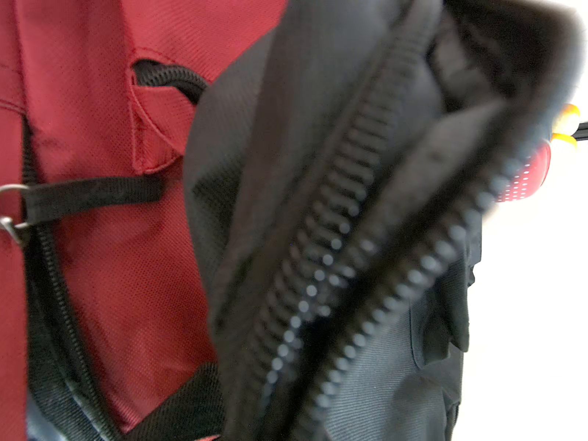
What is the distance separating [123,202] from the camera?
9.2 cm

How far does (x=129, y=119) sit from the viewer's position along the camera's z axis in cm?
9.4

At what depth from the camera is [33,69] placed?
69 millimetres

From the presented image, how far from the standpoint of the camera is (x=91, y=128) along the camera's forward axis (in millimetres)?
83

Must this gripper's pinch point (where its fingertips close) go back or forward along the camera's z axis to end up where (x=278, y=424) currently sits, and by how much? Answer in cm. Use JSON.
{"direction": "back", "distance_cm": 4.4}

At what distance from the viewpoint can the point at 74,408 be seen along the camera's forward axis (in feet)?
0.28

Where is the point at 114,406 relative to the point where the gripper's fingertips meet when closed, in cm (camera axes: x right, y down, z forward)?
(-6.6, 2.2, 0.1)

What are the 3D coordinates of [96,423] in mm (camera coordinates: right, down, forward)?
(-76, 73, 89)

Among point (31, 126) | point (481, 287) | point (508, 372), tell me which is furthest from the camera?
point (481, 287)

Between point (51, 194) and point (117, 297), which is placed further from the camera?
point (117, 297)

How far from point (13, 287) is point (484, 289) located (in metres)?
0.85

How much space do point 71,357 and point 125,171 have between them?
0.07m

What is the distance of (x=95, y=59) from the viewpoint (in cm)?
8.3

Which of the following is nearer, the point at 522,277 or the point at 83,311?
the point at 83,311

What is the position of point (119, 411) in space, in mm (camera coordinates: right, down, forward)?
(-73, 75, 97)

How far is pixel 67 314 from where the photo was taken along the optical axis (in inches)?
3.03

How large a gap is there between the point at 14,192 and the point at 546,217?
0.91 m

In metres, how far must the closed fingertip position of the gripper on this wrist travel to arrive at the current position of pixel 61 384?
0.08

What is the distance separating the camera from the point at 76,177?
80 millimetres

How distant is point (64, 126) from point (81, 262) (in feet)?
0.15

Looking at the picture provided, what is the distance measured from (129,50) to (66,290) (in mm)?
81

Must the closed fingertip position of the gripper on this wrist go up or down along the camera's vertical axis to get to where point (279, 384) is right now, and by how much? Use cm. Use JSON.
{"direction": "up", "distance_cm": 2.0}

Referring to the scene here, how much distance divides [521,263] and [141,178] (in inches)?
33.30

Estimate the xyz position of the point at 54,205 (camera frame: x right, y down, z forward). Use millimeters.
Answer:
(-76, -4, 72)

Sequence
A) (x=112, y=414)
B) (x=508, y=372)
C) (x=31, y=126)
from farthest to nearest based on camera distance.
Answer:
1. (x=508, y=372)
2. (x=112, y=414)
3. (x=31, y=126)

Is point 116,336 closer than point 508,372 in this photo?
Yes

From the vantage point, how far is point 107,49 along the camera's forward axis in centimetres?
8.5
